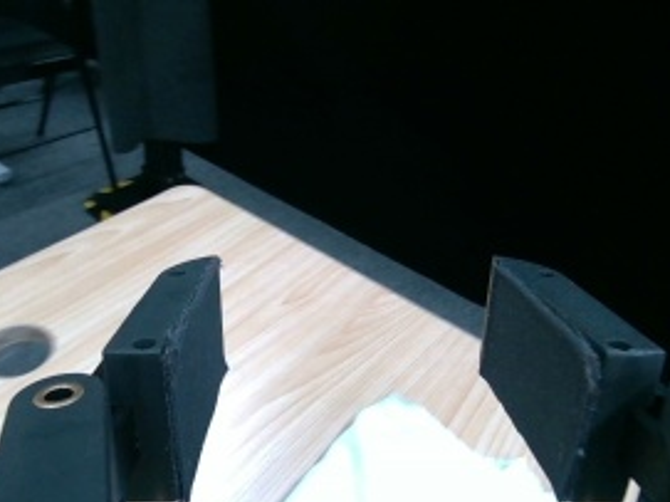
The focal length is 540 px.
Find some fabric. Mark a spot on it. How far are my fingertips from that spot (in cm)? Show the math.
Where the fingertips would meet: pixel (357, 332), depth ≈ 11.4 cm
Fabric: pixel (152, 30), depth ≈ 124.6 cm
Forward = object depth - fingertip depth = 124.6 - 11.4 = 113.2 cm
Right of the fingertips ≈ -38.2 cm
Down from the fingertips ≈ -63.0 cm
Distance = sqrt(forward^2 + right^2 + down^2) = sqrt(113.2^2 + (-38.2)^2 + (-63.0)^2) = 135.1 cm
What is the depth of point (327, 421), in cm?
36.6
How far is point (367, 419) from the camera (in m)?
0.36
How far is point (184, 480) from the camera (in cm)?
8.3
